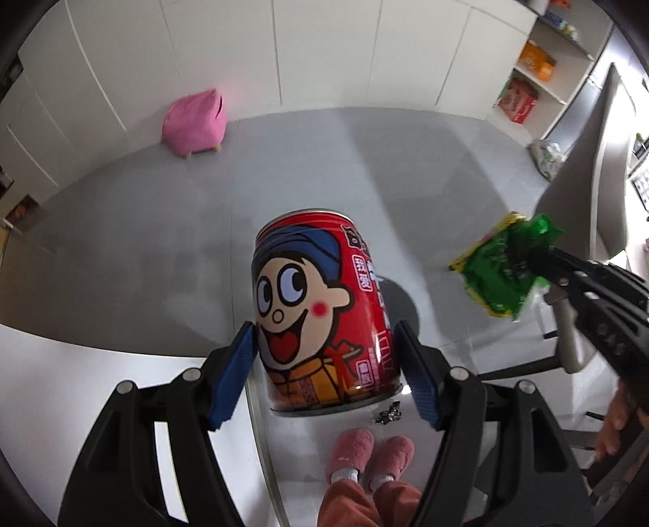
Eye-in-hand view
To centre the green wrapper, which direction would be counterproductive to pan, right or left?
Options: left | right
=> left
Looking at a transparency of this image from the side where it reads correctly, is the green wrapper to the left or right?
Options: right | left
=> right
